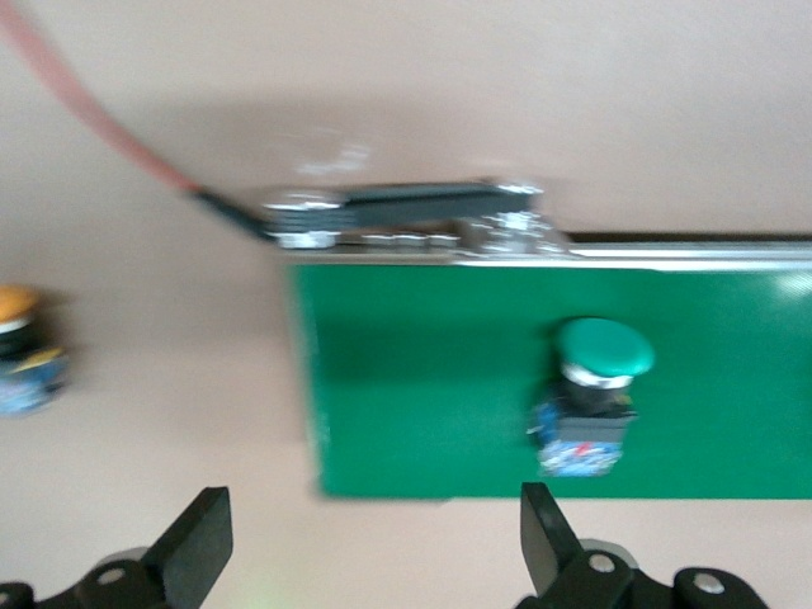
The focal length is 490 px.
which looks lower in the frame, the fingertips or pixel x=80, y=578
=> pixel x=80, y=578
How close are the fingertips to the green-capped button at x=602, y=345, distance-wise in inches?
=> 5.0
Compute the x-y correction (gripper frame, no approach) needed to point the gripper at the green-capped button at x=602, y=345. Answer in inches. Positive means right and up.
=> (3.9, 1.6)
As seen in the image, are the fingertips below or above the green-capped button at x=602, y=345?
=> below
